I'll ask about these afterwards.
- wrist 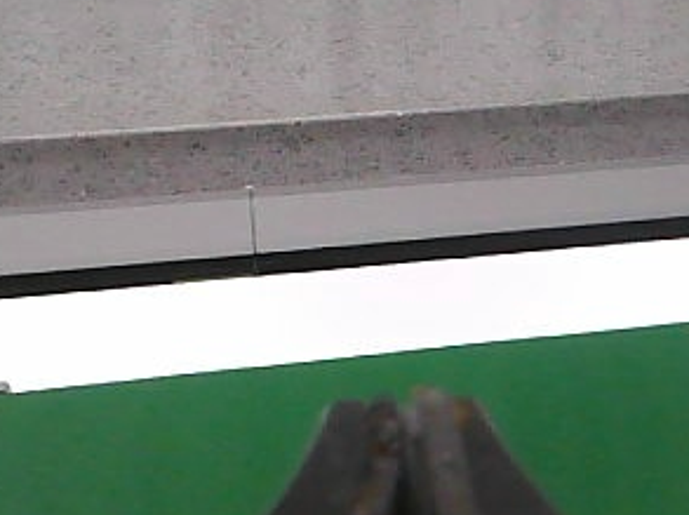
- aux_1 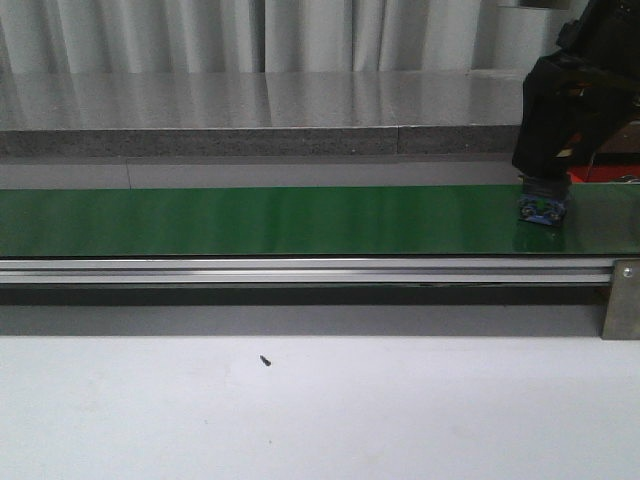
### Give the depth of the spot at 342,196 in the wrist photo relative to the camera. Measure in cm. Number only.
62.2

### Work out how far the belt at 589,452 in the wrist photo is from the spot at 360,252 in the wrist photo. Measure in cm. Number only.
25.8

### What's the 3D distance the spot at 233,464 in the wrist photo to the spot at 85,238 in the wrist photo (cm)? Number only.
24.2

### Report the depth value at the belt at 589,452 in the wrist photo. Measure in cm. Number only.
41.3

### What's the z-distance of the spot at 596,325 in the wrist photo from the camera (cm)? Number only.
58.9

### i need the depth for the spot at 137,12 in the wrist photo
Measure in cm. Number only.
71.5

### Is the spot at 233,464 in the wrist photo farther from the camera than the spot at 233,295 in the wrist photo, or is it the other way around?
spot at 233,295 in the wrist photo

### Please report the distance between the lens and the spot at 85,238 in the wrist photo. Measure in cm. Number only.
62.3

